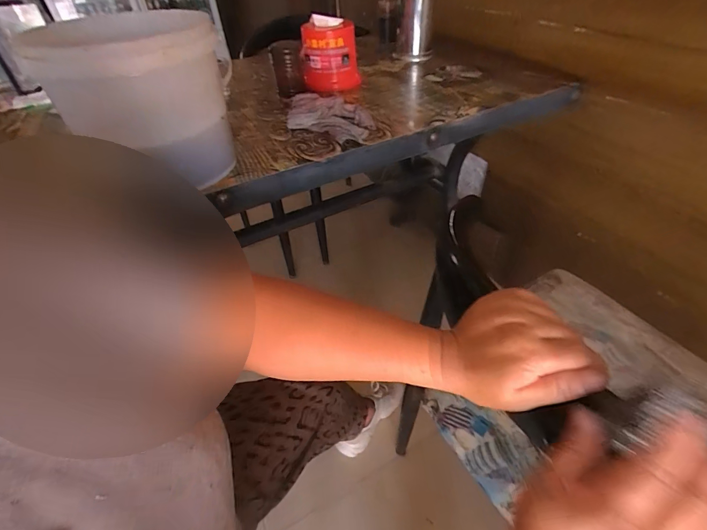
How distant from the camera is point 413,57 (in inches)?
39.52

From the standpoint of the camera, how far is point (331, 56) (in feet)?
2.70

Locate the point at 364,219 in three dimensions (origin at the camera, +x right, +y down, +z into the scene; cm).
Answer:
(4.9, -19.4, 156.3)

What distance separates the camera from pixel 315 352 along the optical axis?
308 mm

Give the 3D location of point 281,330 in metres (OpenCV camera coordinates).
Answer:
(-0.060, 0.055, 0.311)

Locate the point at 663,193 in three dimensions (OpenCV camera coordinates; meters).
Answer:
(0.712, -0.165, 0.820)

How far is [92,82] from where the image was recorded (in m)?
0.42

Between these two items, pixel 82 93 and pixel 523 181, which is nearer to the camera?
pixel 82 93

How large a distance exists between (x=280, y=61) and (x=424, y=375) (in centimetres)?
77.3

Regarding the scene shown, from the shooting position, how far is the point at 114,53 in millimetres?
400

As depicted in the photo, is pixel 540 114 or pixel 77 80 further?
pixel 540 114

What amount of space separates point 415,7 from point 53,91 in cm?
92.8

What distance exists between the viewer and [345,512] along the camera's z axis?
0.90 m

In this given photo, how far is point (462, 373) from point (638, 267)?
92.0cm

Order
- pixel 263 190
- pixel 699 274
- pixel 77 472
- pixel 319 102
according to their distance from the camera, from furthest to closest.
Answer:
1. pixel 699 274
2. pixel 319 102
3. pixel 263 190
4. pixel 77 472

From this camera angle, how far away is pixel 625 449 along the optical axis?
202 mm

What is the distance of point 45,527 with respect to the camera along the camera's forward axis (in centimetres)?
16.8

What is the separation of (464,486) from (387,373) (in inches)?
29.96

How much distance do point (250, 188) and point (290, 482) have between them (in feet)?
1.42

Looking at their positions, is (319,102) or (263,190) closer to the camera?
(263,190)

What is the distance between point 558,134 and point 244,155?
82.8cm

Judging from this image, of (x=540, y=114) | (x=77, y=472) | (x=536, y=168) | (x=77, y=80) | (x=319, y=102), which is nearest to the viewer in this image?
(x=77, y=472)

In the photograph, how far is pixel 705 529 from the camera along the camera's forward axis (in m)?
0.19
